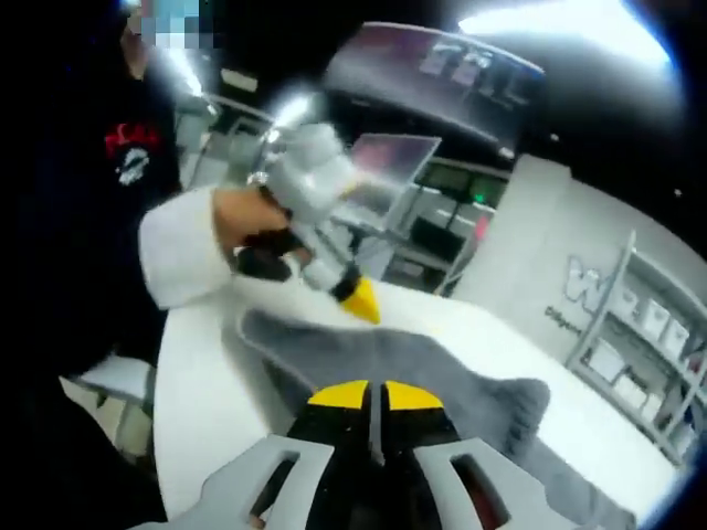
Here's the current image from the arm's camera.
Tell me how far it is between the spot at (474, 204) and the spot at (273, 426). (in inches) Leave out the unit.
152.8

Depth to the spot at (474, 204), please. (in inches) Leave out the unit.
132.3

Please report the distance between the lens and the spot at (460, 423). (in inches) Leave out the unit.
8.1

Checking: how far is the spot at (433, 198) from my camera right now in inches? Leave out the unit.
156.0

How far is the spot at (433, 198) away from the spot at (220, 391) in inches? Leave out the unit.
169.5

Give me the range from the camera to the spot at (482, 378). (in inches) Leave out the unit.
12.4

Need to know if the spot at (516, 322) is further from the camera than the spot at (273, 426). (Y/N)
Y

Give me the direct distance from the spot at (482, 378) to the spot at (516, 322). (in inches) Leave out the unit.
97.7

